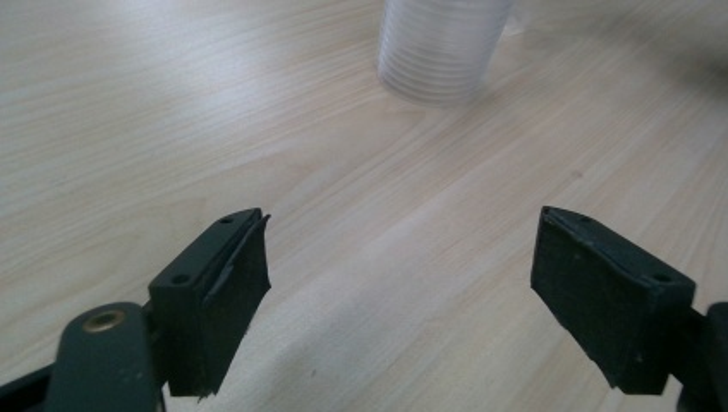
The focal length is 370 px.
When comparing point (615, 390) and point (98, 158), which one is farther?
point (98, 158)

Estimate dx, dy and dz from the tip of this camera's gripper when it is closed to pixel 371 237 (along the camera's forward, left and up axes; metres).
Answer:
(0.057, 0.006, -0.007)

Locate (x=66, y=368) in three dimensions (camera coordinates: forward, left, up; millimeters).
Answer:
(54, 43, -23)

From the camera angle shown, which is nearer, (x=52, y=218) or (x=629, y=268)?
(x=629, y=268)

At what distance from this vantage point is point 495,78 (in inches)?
10.12

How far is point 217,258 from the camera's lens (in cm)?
7.4

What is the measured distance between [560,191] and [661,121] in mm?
117

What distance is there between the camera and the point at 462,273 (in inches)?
6.47

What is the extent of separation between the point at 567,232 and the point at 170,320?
0.274ft

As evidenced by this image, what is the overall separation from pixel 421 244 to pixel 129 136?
158mm

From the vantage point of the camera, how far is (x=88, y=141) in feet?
0.611

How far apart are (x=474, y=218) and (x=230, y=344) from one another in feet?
0.446

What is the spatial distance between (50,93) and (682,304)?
278 millimetres

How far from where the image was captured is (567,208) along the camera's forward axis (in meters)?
0.193

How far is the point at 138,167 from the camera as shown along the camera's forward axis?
0.591 ft

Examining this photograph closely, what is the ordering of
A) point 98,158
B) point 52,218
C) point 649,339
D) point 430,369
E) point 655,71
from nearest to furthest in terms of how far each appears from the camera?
point 649,339 < point 430,369 < point 52,218 < point 98,158 < point 655,71

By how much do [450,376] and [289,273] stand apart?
0.245ft

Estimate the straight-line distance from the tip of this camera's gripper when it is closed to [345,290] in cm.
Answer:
5.2

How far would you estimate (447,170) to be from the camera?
7.89 inches

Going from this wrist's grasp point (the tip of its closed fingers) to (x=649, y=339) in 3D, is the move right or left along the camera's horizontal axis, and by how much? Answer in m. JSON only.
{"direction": "right", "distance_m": 0.041}

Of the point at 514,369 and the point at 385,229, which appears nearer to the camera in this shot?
the point at 514,369

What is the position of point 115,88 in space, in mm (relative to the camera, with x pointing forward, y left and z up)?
(211, 142, 67)

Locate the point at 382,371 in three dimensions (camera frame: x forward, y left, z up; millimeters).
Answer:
(137, -7, -61)

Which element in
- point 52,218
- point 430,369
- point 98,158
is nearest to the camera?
point 430,369

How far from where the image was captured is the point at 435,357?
14.2cm

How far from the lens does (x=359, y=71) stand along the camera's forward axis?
24.5 cm

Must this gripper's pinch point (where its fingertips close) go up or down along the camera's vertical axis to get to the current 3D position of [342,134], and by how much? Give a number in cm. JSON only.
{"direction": "up", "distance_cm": 4.7}
